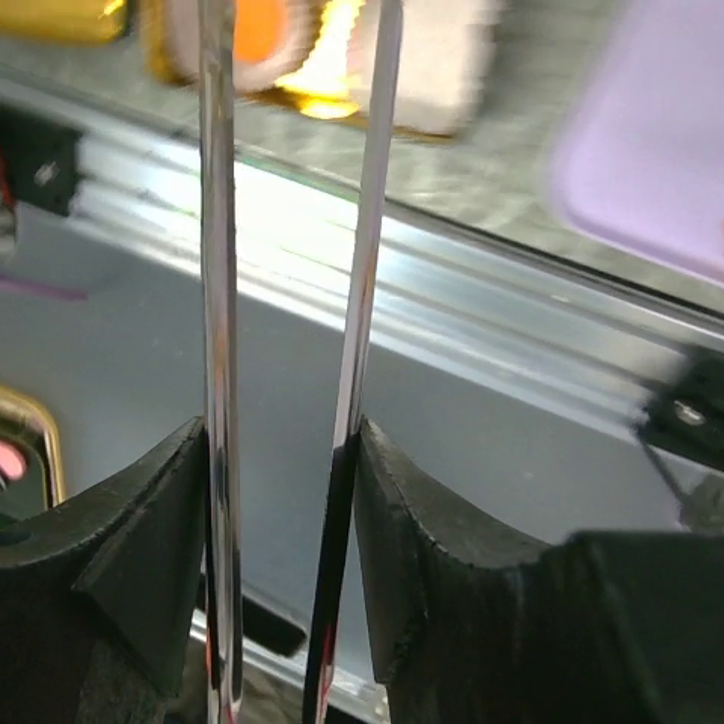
<question>Euclidean distance, fingertips → the lilac plastic tray at (664, 154) (centimetres)? Round it. Say it as you would aloud.</question>
<answer>twenty-six centimetres</answer>
